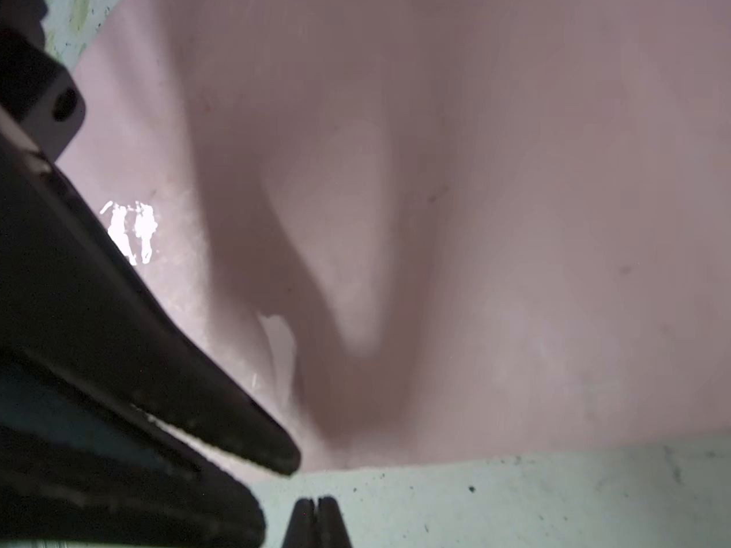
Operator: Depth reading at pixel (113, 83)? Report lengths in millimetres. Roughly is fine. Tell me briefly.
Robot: Its depth is about 112 mm.
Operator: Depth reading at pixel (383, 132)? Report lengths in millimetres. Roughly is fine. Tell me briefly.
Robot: Its depth is about 74 mm.
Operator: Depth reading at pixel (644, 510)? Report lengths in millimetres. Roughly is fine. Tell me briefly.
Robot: Its depth is about 126 mm.
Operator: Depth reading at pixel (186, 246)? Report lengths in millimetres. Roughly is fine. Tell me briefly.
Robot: Its depth is about 100 mm.
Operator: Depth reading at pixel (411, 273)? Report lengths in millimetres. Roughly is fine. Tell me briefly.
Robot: Its depth is about 72 mm.
